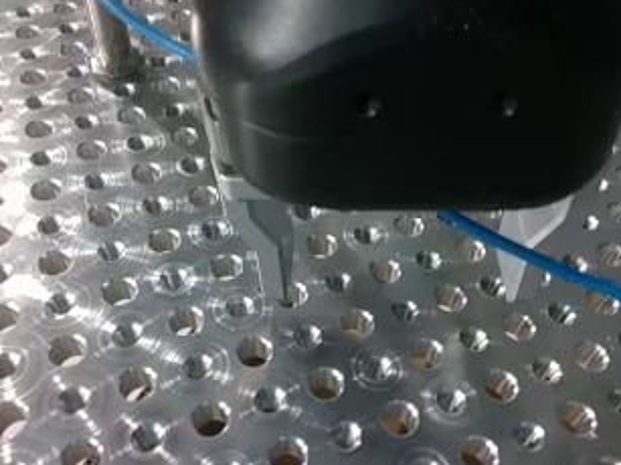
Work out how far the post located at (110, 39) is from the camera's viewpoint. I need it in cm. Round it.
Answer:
Somewhere near 22 centimeters.
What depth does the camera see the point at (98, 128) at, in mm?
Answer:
208 millimeters from the camera.
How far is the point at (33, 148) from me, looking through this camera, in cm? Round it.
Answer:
Depth: 20 centimeters.
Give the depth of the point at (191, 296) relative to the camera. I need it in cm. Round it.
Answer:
Somewhere near 17 centimeters.
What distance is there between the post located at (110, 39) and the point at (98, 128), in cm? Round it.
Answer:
The distance is about 3 centimeters.
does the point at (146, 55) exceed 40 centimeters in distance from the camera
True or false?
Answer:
false
